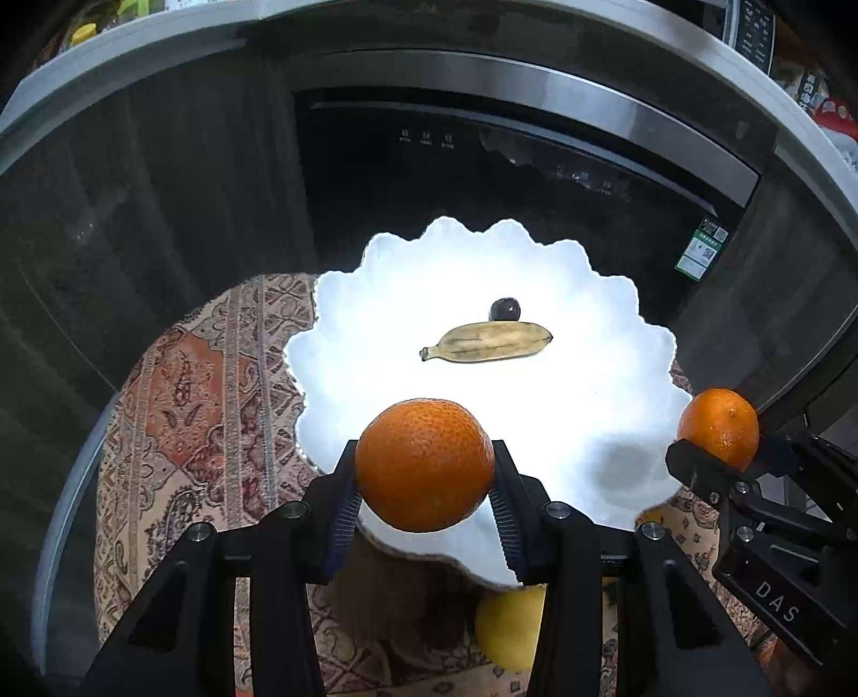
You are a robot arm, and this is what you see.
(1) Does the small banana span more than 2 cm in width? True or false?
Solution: true
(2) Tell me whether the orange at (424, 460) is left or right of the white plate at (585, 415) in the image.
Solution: left
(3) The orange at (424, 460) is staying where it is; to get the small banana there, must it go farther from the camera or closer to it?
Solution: closer
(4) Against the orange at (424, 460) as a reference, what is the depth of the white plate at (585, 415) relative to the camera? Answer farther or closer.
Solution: farther
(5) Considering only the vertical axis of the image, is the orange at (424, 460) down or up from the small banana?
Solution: down
